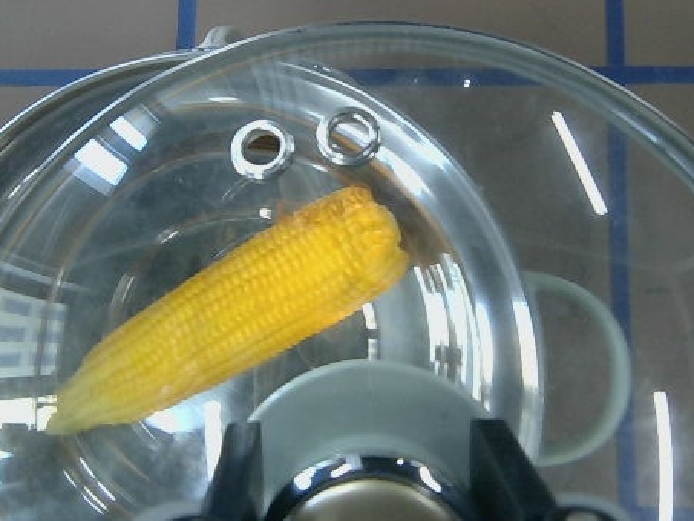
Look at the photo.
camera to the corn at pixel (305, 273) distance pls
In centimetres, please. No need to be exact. ~28 cm
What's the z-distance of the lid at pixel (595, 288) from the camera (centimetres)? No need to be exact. ~39 cm
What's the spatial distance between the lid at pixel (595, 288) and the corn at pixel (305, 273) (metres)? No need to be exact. ~0.19 m
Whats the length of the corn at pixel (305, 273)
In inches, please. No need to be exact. ~6 in
